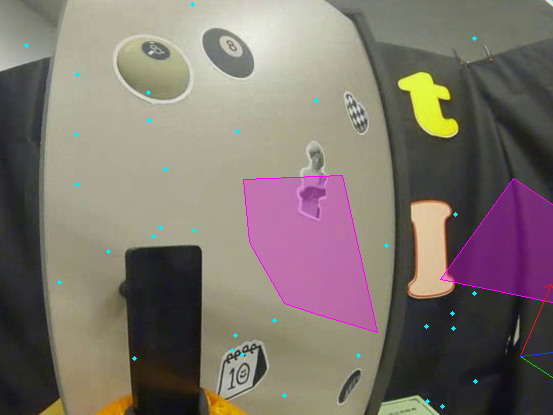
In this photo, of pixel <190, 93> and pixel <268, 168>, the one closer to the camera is pixel <190, 93>.
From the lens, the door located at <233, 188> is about 7 inches away.
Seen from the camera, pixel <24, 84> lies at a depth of 19 inches.
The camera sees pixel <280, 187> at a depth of 8 inches.
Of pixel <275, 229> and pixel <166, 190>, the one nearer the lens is pixel <166, 190>.
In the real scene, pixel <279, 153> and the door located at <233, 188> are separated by 2 inches, point to point.
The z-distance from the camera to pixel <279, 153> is 8 inches.
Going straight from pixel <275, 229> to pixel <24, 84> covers 25 inches.
